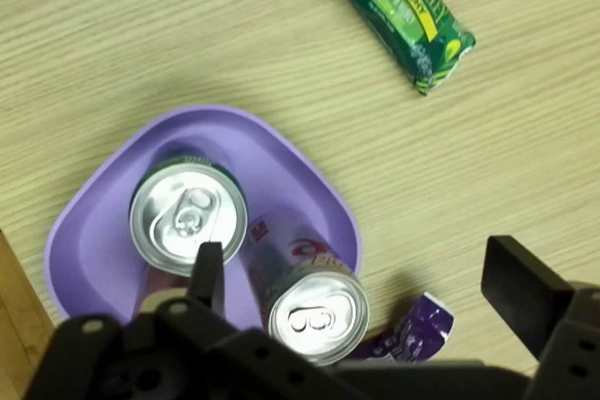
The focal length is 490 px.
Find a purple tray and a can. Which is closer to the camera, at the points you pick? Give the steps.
Purple tray: at (95, 265), depth ≈ 33.1 cm
Can: at (307, 286), depth ≈ 24.4 cm
Depths: 24.4 < 33.1
Answer: can
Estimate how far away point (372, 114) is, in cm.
33.6
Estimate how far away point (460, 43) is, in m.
0.300
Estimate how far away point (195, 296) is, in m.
0.124
